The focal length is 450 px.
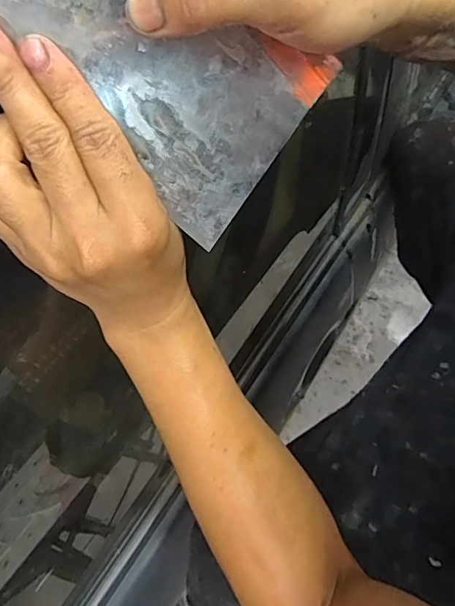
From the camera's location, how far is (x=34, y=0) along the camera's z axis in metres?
0.145

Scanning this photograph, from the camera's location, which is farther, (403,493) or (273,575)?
(403,493)

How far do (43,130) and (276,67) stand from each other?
100 mm

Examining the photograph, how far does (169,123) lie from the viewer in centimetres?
18.5

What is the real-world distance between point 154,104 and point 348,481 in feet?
1.129

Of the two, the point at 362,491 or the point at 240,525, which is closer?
the point at 240,525

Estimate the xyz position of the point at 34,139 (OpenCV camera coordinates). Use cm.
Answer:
(-7.5, -6.3, 16.0)

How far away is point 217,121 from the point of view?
188mm

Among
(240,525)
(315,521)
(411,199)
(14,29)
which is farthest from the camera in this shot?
(411,199)

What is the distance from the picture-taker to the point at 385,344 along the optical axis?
1811mm

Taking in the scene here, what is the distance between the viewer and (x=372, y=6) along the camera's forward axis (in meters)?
0.150

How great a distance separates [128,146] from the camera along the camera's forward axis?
17.5cm

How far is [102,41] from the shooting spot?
6.33 inches

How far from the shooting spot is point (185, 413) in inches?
10.48

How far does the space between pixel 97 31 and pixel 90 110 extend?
1.22 inches

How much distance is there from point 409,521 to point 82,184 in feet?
1.177

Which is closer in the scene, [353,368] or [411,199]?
[411,199]

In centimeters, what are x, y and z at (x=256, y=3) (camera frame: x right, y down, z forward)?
(1.0, -10.0, 13.7)

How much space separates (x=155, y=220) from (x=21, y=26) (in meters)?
0.090

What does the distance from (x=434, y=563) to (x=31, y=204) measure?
37.5 cm

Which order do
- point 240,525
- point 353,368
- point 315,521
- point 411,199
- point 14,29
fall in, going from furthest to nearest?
point 353,368
point 411,199
point 315,521
point 240,525
point 14,29

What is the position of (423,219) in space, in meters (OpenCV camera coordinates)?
(0.230, -0.105, 0.555)

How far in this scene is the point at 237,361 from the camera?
1.854ft
